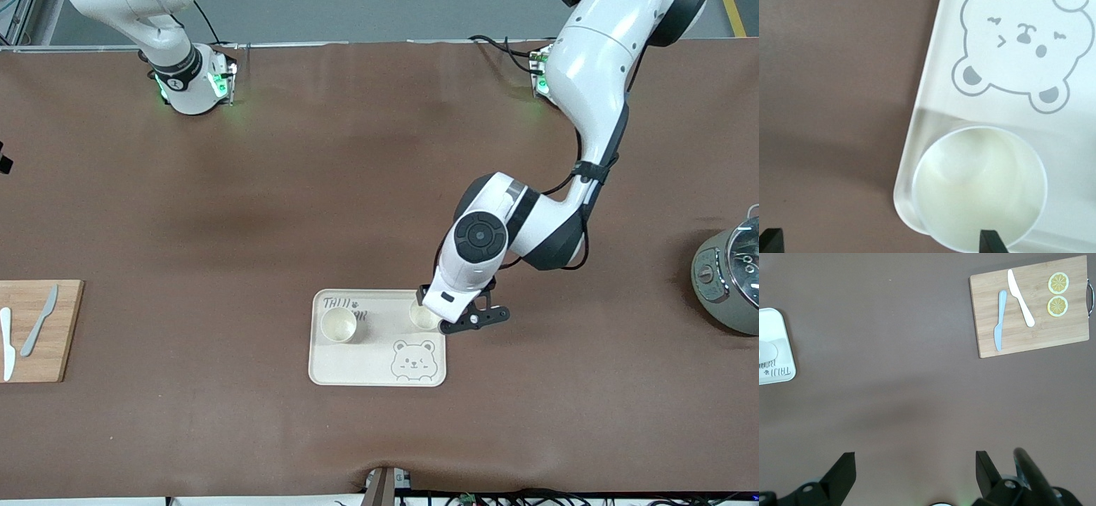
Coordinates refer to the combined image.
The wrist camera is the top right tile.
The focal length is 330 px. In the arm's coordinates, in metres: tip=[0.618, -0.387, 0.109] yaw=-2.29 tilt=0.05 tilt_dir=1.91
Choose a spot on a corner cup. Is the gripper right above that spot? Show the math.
Corner cup: at (978, 188)
Going straight down, the gripper lands at: (893, 179)
Gap right in the picture ≈ 0.069 m
Gap up in the picture ≈ -0.007 m
Picture right, in the arm's axes = (cos(yaw), sin(yaw)) = (cos(-2.29), sin(-2.29)) = (-0.659, -0.752)
Picture up, in the arm's axes = (-sin(yaw), cos(yaw)) = (0.752, -0.659)
Move = gap right * picture right + gap up * picture up = 0.069 * (-0.659, -0.752) + (-0.007) * (0.752, -0.659) = (-0.051, -0.047) m
New position = tip + move = (0.618, -0.387) + (-0.051, -0.047) = (0.567, -0.434) m
Distance to move = sqrt((-0.051)^2 + (-0.047)^2) = 0.069 m
Lined up (within 0.02 m)? 0.069 >= 0.02, so no
